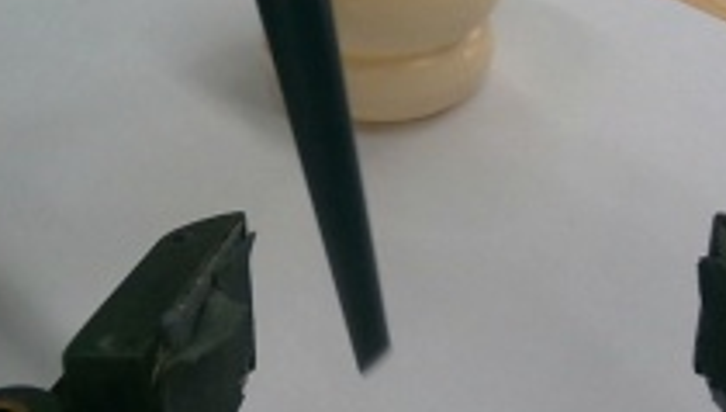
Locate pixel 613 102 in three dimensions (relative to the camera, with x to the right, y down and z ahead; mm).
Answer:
(115, -47, 339)

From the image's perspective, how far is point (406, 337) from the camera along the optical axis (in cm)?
24.1

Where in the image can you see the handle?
(316,115)

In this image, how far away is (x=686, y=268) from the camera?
10.45 inches

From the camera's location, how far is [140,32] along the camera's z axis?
37.0cm

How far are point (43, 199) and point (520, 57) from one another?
0.221 m

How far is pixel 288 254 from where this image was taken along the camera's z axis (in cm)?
26.8

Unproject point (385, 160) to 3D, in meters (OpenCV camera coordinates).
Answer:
(0.010, -0.018, 0.305)

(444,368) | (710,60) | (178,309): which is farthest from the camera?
(710,60)

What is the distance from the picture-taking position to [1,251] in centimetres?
26.7

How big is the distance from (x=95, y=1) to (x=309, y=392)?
256mm

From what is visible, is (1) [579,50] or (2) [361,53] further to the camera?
(1) [579,50]

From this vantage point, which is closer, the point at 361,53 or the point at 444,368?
the point at 444,368

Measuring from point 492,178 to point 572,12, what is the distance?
0.474 ft

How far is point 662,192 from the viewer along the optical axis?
0.969 ft

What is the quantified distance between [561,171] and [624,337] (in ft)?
0.274

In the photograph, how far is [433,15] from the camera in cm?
28.4

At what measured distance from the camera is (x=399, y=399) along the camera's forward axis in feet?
0.738
